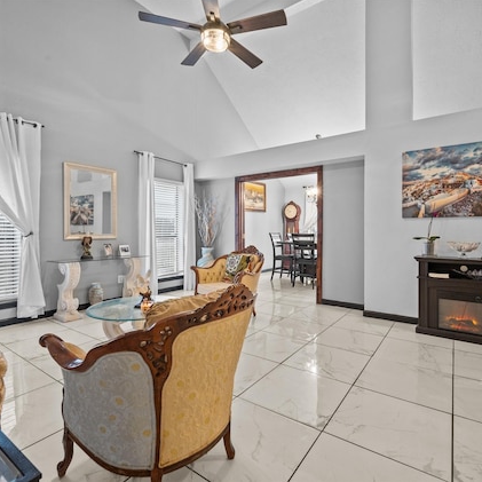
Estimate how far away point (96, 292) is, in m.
4.441
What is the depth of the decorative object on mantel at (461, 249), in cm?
328.7
